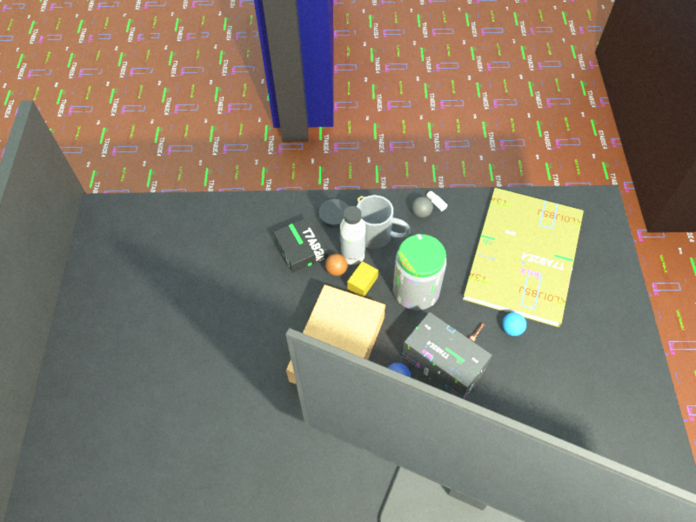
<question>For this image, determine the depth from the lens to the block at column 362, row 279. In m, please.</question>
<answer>The block at column 362, row 279 sits about 1.180 meters away.</answer>
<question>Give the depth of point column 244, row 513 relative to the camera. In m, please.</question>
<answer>It's 1.006 meters away.</answer>
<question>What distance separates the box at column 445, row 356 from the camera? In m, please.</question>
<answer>About 1.063 meters.</answer>
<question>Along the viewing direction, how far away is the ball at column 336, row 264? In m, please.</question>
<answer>Close to 1.187 meters.</answer>
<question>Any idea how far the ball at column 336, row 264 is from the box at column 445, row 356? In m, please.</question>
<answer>It's about 0.259 meters.</answer>
